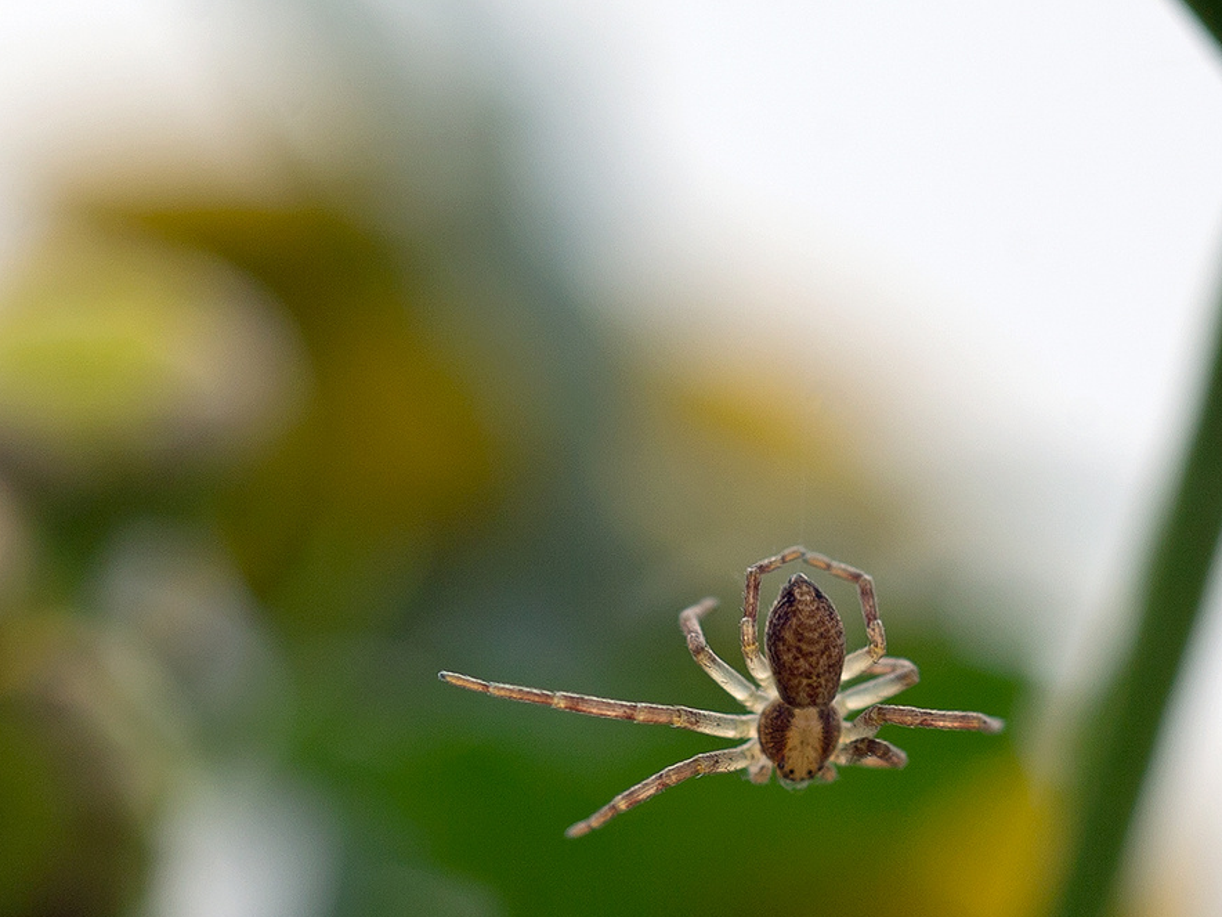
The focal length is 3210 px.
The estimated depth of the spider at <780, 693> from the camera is 0.07 m.
